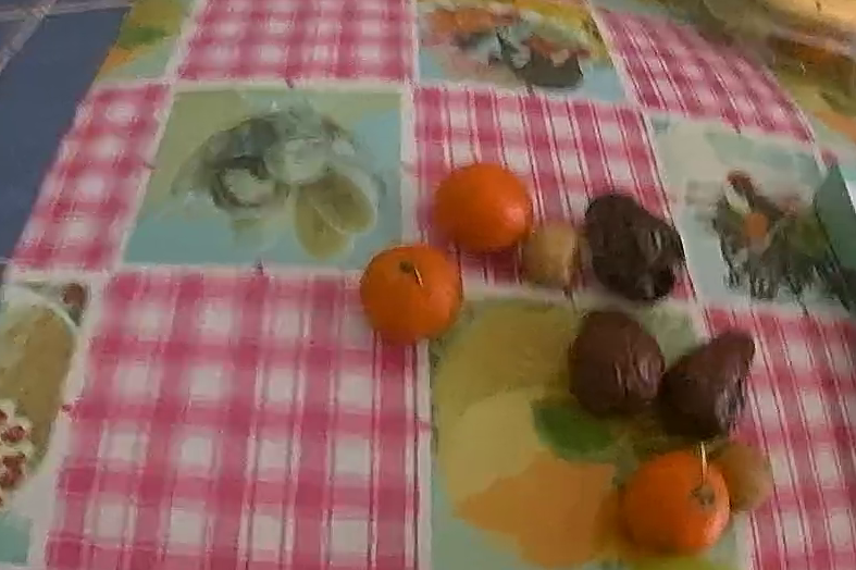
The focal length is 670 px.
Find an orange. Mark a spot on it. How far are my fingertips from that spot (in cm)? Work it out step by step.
Where the fingertips would meet: pixel (354, 560), depth ≈ 13.1 cm
Orange: pixel (481, 202), depth ≈ 24.4 cm
Ahead = object depth − fingertip depth = 24.4 − 13.1 = 11.3 cm
Right of the fingertips ≈ 4.8 cm
Down from the fingertips ≈ -10.4 cm
Straight-line distance = √(ahead² + right² + down²) = √(11.3² + 4.8² + (-10.4)²) = 16.1 cm
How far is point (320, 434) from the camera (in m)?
0.23
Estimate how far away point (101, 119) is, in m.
0.30
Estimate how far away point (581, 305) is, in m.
0.26
